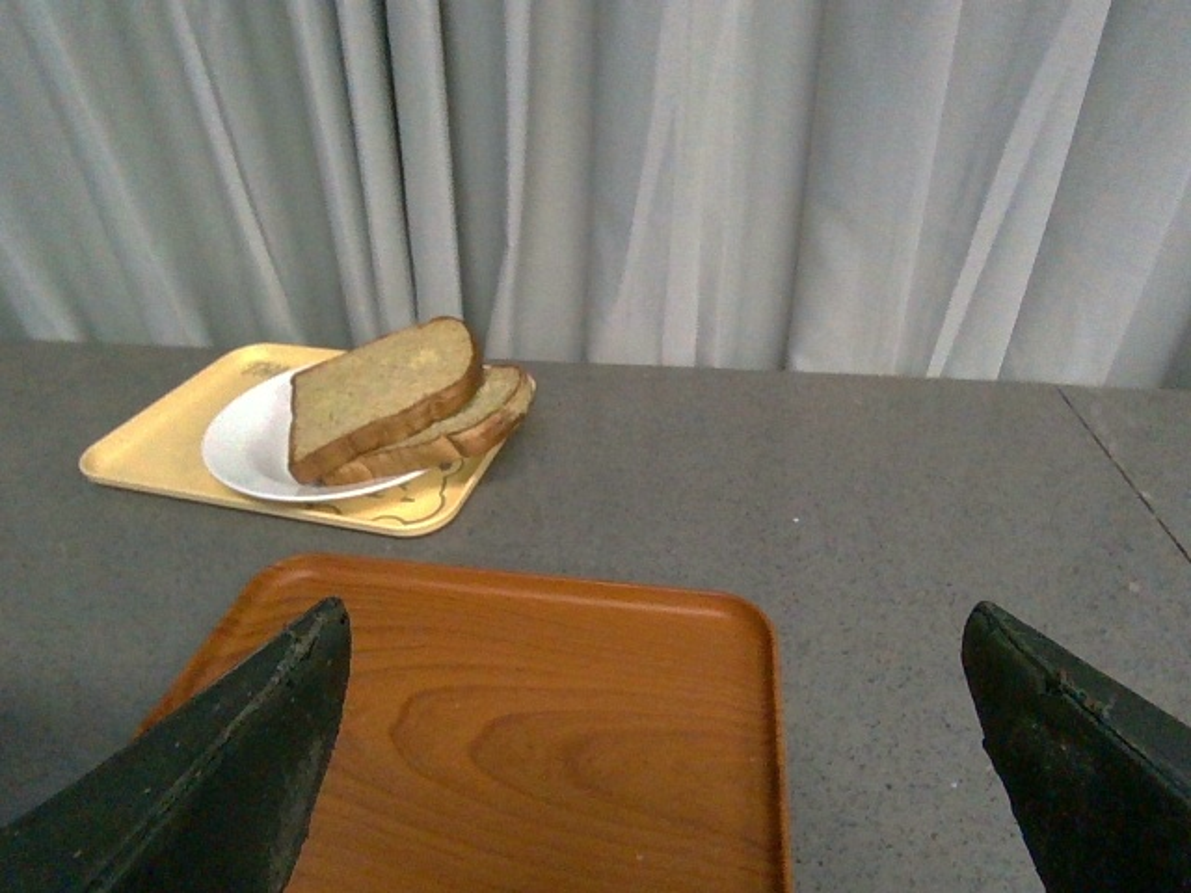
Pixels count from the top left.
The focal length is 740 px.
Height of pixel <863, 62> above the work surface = 0.260 m.
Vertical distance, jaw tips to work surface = 0.247 m.
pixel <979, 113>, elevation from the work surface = 0.227 m.
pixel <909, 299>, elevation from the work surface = 0.081 m.
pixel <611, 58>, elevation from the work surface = 0.263 m.
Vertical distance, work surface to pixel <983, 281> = 0.100 m.
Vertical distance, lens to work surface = 0.322 m.
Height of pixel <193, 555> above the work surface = 0.000 m.
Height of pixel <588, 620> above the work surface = 0.000 m.
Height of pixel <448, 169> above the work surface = 0.179 m.
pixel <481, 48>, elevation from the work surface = 0.269 m.
